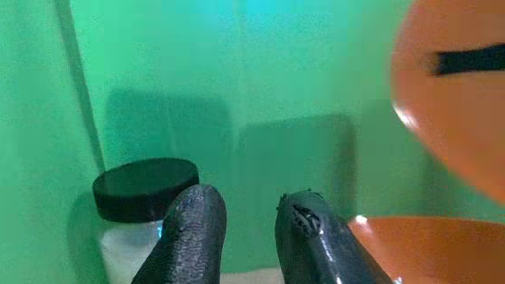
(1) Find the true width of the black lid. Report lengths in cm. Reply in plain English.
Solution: The true width of the black lid is 9.9 cm.
